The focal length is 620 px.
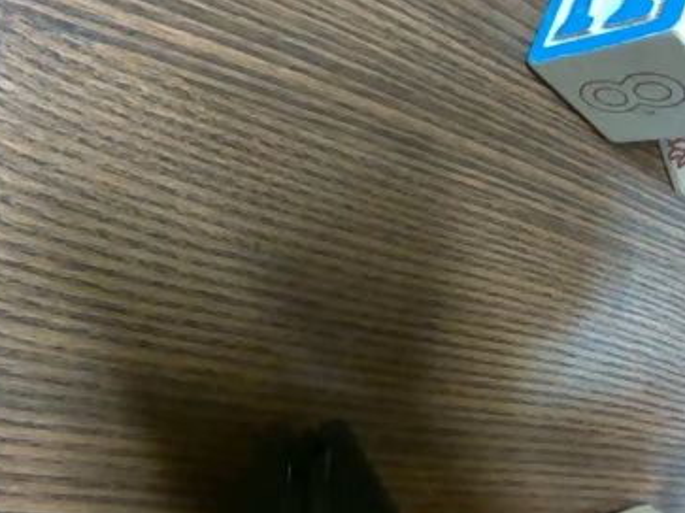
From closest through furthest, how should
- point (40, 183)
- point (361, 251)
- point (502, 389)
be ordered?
point (40, 183) < point (361, 251) < point (502, 389)

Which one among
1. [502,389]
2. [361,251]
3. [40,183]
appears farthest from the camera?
[502,389]

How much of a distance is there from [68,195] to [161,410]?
0.111 feet

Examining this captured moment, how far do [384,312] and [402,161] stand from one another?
0.088 feet

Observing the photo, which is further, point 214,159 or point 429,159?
point 429,159

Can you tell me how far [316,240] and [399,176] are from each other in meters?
0.020

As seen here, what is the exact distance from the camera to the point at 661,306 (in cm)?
15.2

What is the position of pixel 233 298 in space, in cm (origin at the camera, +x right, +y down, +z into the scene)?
(-1.7, 0.6, 9.4)

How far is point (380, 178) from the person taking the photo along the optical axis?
106 millimetres

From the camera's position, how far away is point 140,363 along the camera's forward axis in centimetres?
8.7

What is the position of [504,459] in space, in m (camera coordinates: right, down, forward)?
(0.033, 0.041, 0.128)

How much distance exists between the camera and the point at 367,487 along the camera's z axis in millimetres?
71

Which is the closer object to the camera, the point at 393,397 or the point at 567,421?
the point at 393,397

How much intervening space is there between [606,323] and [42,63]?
0.124 m

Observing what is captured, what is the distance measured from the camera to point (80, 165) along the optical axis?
80 mm

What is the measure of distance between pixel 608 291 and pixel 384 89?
0.073m

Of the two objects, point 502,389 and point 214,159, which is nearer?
point 214,159

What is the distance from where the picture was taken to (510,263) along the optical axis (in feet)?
0.407

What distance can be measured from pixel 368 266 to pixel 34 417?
0.056 metres

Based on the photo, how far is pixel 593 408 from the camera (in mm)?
142

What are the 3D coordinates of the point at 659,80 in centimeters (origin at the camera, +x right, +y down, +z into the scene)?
(5.5, -3.1, 10.8)

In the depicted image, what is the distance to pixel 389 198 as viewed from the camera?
10.7 cm

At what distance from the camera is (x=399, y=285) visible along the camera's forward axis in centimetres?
11.0
